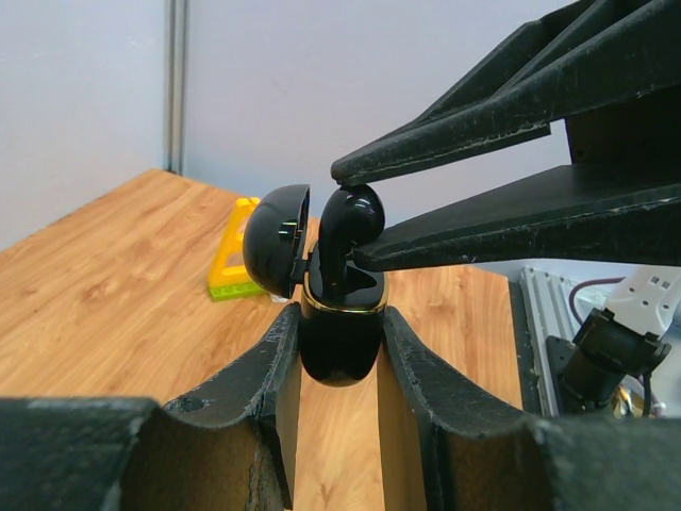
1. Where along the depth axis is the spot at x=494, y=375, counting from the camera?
23.9 inches.
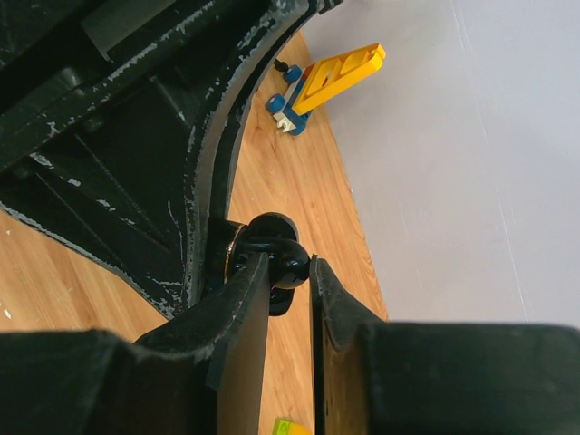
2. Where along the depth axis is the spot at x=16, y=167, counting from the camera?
4.4 inches.
